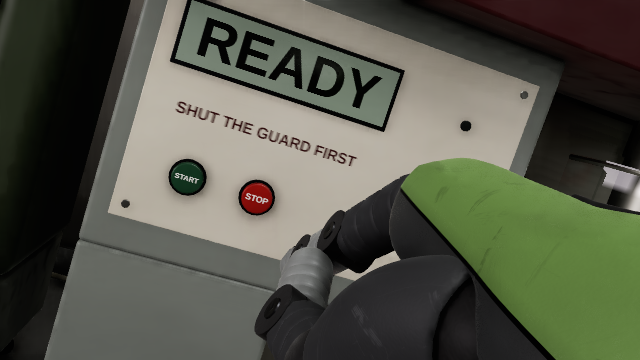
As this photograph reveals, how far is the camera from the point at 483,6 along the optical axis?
349mm

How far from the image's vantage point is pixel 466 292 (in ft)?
0.290

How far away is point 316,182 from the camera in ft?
1.288

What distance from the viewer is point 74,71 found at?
525 mm

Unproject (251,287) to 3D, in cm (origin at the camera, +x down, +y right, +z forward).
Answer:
(7.9, -5.0, 40.1)

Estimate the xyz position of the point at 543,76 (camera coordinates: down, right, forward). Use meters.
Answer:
(-0.077, 0.165, 0.403)

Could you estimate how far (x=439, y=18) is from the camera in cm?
38.6

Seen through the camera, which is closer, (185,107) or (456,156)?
(185,107)

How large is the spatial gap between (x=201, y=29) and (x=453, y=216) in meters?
0.299

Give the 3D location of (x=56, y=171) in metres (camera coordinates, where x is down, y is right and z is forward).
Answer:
(-0.009, -0.273, 0.566)

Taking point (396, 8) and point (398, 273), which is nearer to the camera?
point (398, 273)

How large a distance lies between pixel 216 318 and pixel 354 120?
0.577ft

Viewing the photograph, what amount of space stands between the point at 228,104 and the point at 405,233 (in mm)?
275

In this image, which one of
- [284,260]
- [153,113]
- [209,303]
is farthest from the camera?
[209,303]

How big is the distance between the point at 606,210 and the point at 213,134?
31.8 cm

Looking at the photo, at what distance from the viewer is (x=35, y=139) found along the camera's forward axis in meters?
0.494

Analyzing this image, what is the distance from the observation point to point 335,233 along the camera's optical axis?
17.3 centimetres

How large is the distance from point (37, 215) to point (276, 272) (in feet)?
0.962

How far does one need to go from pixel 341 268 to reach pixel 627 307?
126mm

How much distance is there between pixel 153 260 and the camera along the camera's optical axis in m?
0.388

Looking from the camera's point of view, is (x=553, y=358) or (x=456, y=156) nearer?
(x=553, y=358)

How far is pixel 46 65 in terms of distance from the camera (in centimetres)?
48.0

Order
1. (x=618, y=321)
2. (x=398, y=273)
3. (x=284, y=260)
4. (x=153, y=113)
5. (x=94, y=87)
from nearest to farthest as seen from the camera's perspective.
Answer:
(x=618, y=321) → (x=398, y=273) → (x=284, y=260) → (x=153, y=113) → (x=94, y=87)
